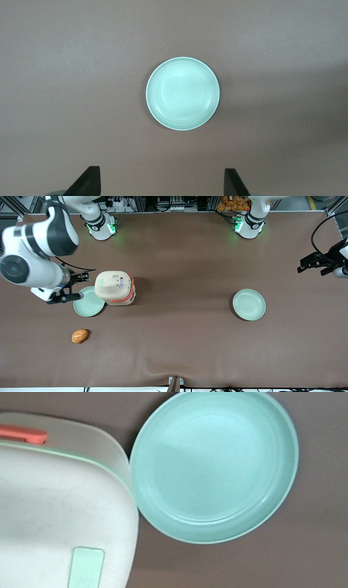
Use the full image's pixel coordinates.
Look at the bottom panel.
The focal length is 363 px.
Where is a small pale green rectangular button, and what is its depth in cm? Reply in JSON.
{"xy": [85, 568], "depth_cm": 29.2}
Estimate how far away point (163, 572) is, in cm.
52.0
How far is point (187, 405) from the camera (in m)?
0.405
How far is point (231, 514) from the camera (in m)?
0.470
